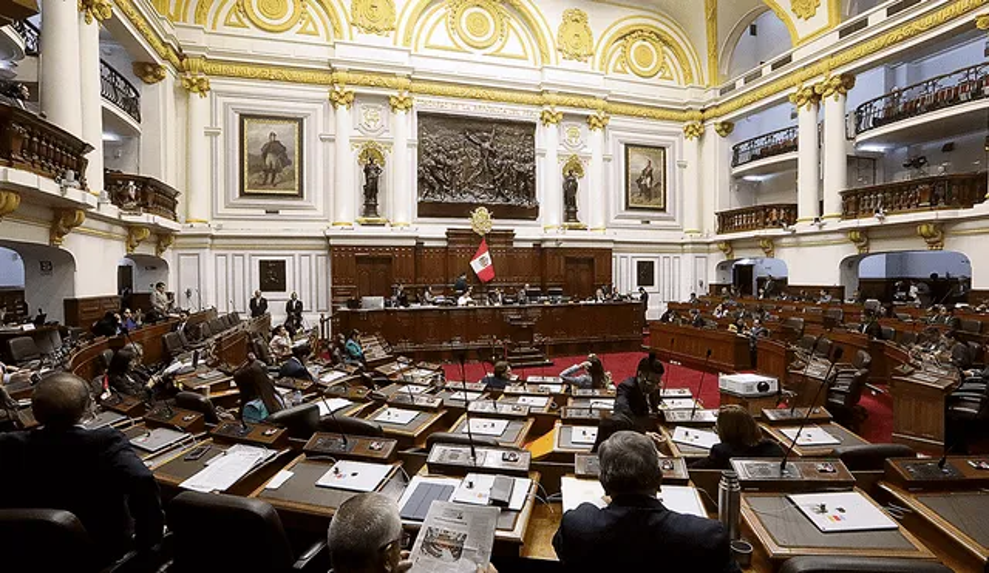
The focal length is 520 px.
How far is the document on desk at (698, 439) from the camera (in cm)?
361.7
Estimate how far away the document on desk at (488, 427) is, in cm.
382.6
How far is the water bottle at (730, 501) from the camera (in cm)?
213.7
